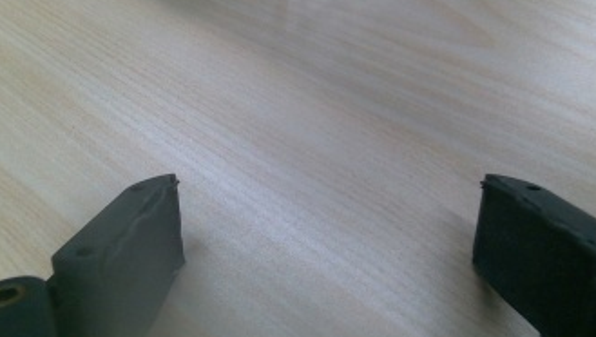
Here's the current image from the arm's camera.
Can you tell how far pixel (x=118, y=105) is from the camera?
approx. 0.130 meters
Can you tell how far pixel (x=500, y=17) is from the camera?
approx. 0.153 meters
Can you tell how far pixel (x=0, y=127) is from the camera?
approx. 0.125 meters
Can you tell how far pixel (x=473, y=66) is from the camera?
approx. 0.140 meters
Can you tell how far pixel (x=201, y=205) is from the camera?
approx. 0.113 meters
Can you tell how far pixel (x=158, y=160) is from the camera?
approx. 0.120 meters
